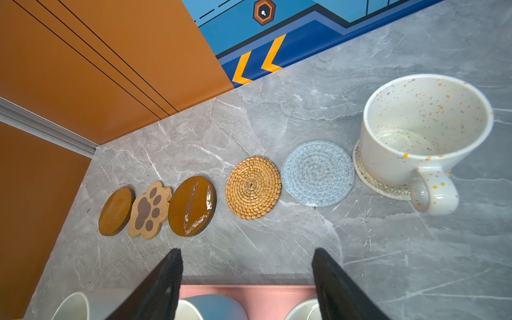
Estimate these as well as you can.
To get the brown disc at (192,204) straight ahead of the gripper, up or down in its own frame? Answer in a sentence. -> For pointing at the brown disc at (192,204), the required vertical shift in the tool frame is down.
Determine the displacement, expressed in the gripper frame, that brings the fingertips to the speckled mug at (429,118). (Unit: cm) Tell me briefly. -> Looks like 21.2 cm right, 2.9 cm up and 14.1 cm forward.
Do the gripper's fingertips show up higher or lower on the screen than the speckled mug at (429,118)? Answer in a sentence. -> The gripper's fingertips are lower in the camera image.
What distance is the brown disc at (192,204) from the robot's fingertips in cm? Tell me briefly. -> Around 27.7 cm to the brown disc at (192,204).
